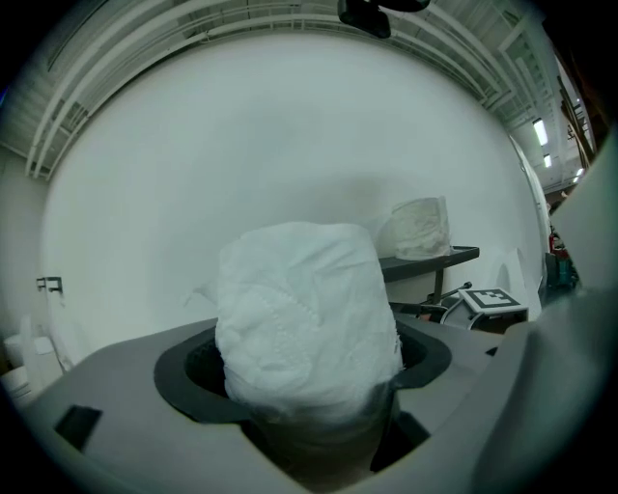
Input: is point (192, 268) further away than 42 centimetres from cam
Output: no
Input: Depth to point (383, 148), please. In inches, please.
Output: 12.0 inches
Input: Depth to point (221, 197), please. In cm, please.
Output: 26.4 centimetres
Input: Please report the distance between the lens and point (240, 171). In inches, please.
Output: 10.7 inches
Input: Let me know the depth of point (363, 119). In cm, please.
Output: 31.5 centimetres
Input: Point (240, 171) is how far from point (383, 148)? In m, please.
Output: 0.344 metres
